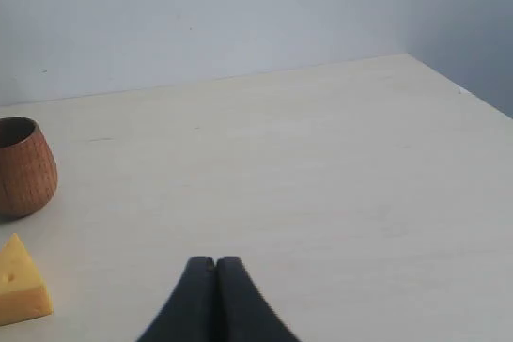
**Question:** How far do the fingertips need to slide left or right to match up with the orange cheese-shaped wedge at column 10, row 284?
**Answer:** left by 13.1 centimeters

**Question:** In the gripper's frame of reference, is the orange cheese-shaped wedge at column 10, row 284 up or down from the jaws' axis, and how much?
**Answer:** down by 10.9 centimeters

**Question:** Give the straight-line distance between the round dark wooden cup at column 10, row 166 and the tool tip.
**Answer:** 31.5 centimeters

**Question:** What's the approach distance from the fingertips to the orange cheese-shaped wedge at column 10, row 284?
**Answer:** 16.1 centimeters

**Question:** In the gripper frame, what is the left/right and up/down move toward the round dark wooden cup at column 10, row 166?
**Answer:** left by 16.4 centimeters; down by 6.5 centimeters

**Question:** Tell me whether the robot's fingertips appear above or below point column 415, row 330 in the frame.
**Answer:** above

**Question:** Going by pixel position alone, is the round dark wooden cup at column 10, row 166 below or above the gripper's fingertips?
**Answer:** above

